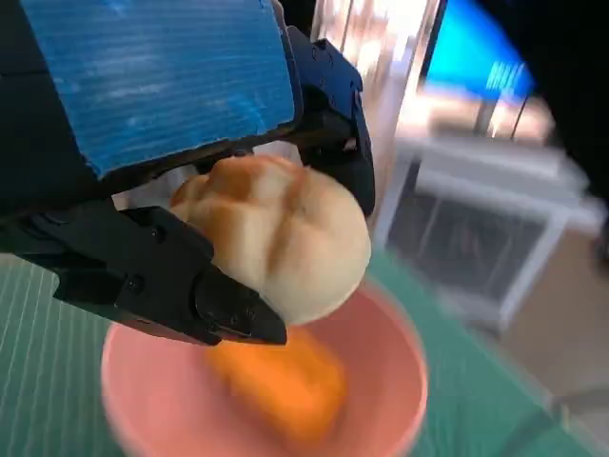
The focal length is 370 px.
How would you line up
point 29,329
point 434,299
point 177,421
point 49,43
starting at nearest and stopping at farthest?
point 49,43 → point 177,421 → point 29,329 → point 434,299

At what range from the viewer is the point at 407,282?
47.3 cm

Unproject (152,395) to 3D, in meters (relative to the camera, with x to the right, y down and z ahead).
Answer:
(-0.088, 0.096, 0.216)

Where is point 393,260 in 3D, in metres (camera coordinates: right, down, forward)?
(0.124, 0.040, 0.513)

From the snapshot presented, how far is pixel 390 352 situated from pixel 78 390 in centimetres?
22.7

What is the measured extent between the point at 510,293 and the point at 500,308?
0.078 metres

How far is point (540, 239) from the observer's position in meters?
1.083

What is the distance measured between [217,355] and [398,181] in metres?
0.855

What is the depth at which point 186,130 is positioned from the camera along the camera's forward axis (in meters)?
0.063

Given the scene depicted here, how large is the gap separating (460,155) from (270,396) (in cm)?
86.1

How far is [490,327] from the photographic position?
1256mm

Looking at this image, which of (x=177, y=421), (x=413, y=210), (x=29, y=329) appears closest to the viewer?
(x=177, y=421)

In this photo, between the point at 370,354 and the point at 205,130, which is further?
the point at 370,354

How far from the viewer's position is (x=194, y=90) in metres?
0.063

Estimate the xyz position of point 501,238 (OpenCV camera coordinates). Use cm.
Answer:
(59.0, 2.2, 110.2)

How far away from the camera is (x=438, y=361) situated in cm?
36.6

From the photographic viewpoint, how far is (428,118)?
1026 millimetres

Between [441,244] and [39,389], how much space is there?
107.5 centimetres

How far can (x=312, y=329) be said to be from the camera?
11.60 inches

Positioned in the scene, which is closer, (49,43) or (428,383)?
(49,43)

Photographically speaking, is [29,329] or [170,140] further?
[29,329]

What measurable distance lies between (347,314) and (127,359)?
0.152 meters

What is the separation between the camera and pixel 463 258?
1.168 metres
